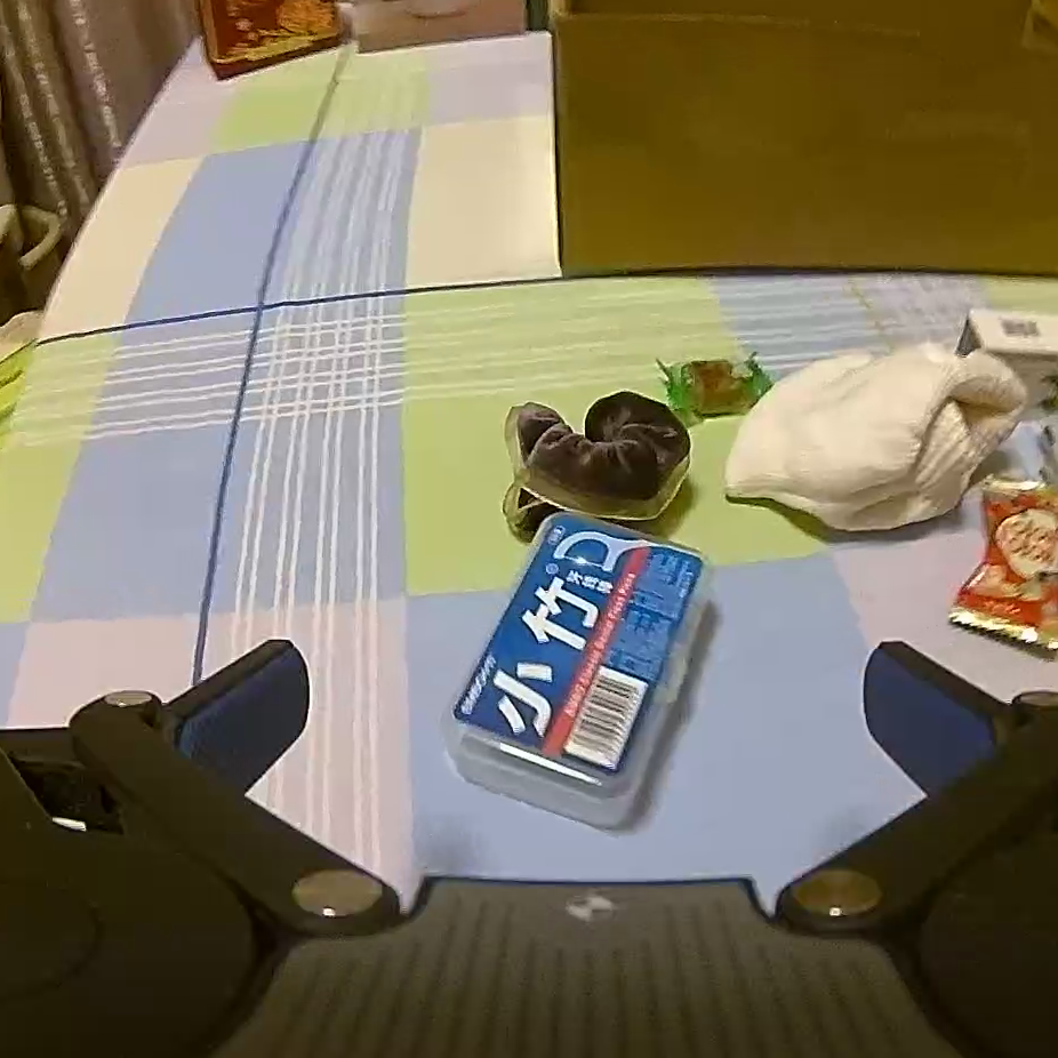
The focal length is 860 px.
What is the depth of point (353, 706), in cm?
24.9
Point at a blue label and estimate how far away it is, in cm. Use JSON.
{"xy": [583, 670], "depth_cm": 22.3}
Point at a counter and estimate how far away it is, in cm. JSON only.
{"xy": [337, 358], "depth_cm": 36.2}
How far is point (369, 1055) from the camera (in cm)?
4.3
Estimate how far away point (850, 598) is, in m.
0.276
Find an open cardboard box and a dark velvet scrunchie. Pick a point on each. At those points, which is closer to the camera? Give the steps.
Open cardboard box: at (850, 139), depth ≈ 34.8 cm
Dark velvet scrunchie: at (600, 447), depth ≈ 27.2 cm
Comparison: 27.2 < 34.8
Closer: dark velvet scrunchie
